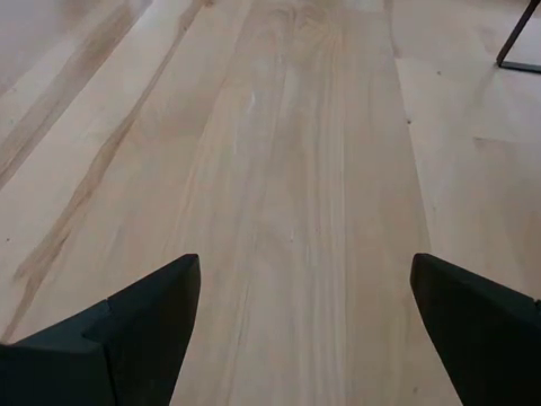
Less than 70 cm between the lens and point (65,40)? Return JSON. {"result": true}
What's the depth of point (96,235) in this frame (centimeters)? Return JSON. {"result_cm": 18.4}
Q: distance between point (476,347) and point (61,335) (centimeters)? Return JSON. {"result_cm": 8.1}
